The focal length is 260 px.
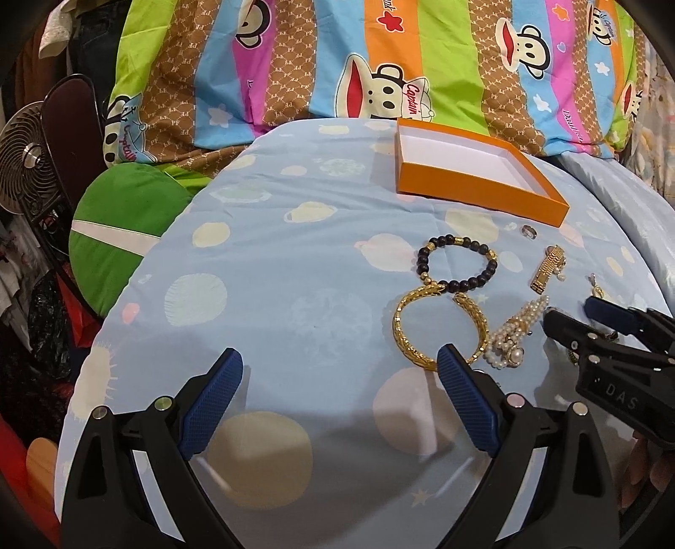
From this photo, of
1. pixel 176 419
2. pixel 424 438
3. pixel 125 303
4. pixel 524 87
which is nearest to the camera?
pixel 176 419

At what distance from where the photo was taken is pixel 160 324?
143 millimetres

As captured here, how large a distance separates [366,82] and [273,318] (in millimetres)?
506

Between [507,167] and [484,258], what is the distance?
255 millimetres

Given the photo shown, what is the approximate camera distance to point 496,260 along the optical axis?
0.597 feet

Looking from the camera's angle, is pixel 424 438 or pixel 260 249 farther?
pixel 260 249

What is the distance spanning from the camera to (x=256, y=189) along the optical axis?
0.826 feet

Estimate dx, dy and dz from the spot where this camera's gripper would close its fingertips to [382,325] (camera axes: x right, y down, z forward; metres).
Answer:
(0.026, -0.005, 0.016)

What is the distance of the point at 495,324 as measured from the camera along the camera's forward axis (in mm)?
144

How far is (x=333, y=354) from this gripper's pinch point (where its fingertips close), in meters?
0.009

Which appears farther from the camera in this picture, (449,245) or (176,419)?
(449,245)

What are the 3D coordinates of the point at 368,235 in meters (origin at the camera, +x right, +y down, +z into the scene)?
(0.024, -0.031, 0.201)

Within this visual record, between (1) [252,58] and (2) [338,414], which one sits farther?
(1) [252,58]

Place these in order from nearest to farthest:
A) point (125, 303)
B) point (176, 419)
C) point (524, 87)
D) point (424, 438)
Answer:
point (176, 419) → point (424, 438) → point (125, 303) → point (524, 87)

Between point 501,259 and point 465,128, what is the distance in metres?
0.45

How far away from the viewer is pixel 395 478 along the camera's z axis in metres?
0.09

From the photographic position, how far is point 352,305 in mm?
156

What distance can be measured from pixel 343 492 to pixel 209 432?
65mm

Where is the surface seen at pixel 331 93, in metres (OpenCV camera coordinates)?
(-0.013, -0.383, 0.454)

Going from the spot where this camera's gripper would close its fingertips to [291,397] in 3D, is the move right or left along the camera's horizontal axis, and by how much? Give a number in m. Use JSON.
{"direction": "left", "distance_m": 0.023}

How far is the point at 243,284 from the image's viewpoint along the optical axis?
0.548ft

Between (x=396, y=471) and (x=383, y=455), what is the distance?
0.036 feet

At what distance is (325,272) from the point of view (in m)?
0.17

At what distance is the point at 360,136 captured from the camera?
14.24 inches

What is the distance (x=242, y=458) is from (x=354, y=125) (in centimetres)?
47.0

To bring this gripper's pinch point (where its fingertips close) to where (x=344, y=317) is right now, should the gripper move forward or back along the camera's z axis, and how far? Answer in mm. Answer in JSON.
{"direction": "forward", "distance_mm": 21}

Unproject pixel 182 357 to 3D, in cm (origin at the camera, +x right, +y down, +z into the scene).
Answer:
(-9.2, 4.9, 12.9)
